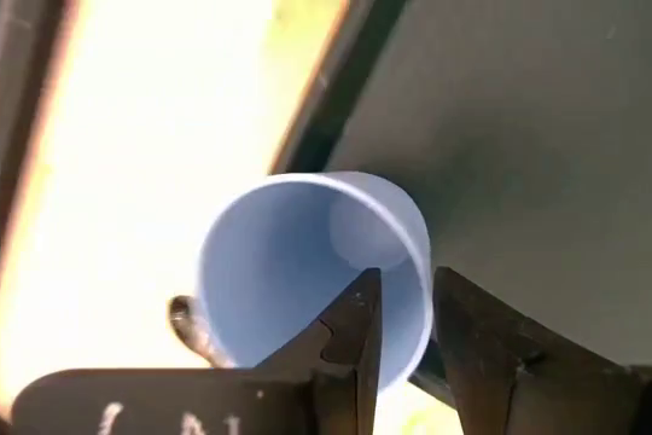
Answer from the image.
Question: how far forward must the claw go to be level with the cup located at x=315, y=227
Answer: I'd say 90 mm.

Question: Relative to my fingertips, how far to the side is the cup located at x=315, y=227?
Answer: It comes to 39 mm left.

